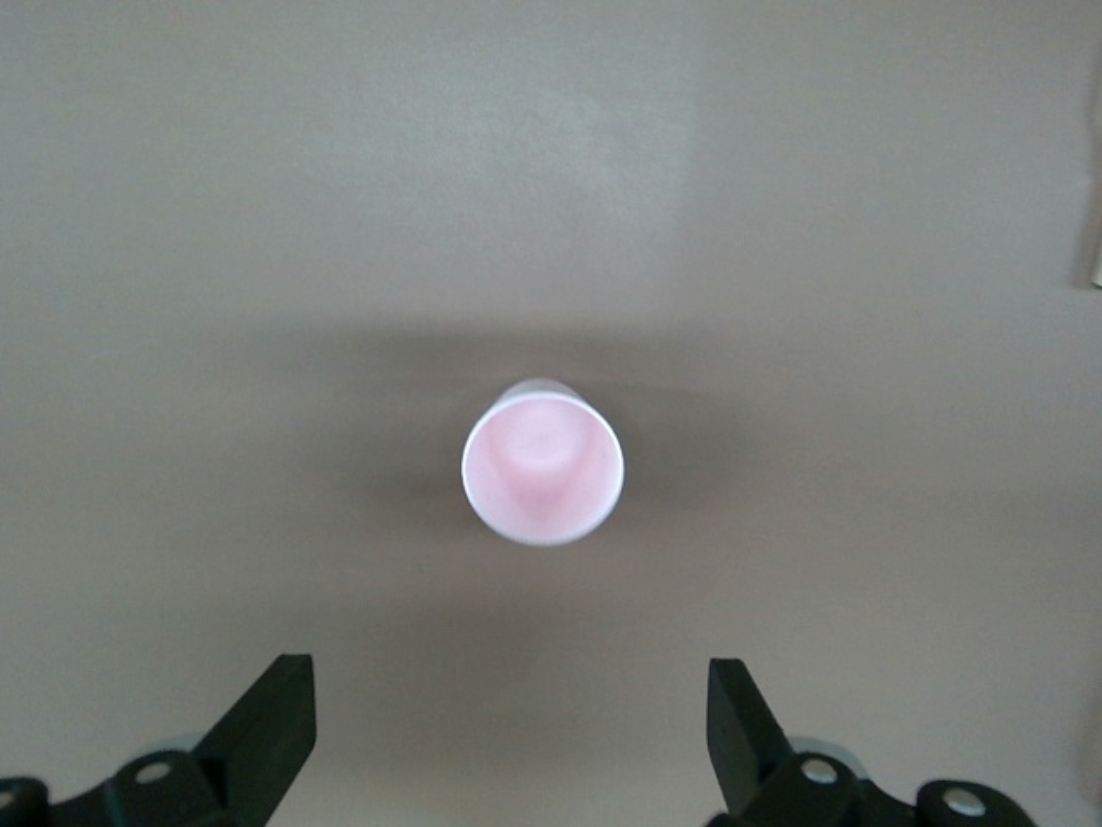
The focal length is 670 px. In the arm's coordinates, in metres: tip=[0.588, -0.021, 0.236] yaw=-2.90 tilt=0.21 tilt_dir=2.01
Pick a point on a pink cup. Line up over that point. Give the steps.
Pink cup: pixel (541, 455)
Spot straight below the gripper: (520, 411)
Offset right in the image ≈ 0.012 m
Offset up in the image ≈ -0.028 m
Image right, in the arm's axes = (cos(yaw), sin(yaw)) = (cos(-2.90), sin(-2.90)) = (-0.971, -0.239)
Image up, in the arm's axes = (-sin(yaw), cos(yaw)) = (0.239, -0.971)
Move = offset right × image right + offset up × image up = 0.012 × (-0.971, -0.239) + (-0.028) × (0.239, -0.971) = (-0.018, 0.024) m
New position = tip + move = (0.588, -0.021) + (-0.018, 0.024) = (0.570, 0.003) m
Length of the move = √((-0.018)² + 0.024²) = 0.030 m
Already lined up (within 0.02 m)? 0.030 ≥ 0.02, so no
